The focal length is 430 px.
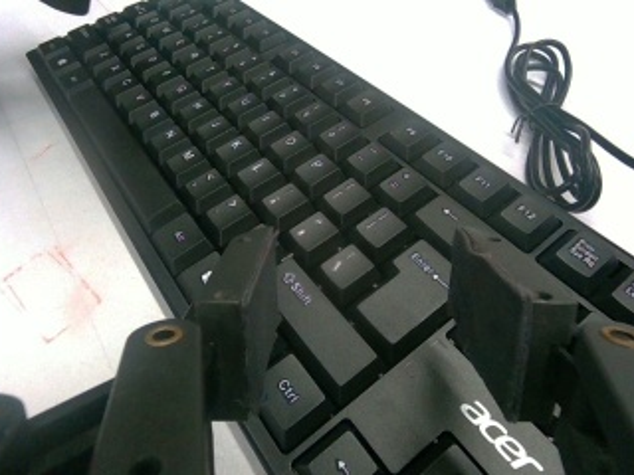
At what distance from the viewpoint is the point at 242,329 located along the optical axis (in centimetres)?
7.2

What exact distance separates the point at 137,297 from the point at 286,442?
0.088m

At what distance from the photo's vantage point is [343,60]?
254 millimetres

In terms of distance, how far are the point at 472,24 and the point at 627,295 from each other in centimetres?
20.7

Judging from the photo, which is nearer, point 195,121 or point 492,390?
point 492,390

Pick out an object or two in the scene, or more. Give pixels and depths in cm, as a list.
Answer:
- acer logo [500, 438]: 11.0 cm

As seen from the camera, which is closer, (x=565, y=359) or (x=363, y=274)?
(x=565, y=359)

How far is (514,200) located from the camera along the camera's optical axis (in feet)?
0.499

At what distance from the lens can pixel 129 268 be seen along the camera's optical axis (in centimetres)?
17.8

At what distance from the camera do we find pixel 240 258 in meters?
0.087

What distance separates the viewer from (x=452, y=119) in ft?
0.702

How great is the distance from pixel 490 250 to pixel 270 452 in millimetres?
79

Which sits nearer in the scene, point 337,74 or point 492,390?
point 492,390

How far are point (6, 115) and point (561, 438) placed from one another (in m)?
0.304

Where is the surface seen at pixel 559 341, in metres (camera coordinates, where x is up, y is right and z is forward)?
(-0.017, 0.040, 0.069)

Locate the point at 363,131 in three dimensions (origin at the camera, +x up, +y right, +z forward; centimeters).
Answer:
(4.6, 2.0, 18.5)

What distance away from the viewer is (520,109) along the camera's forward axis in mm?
211

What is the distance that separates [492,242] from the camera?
0.293 ft
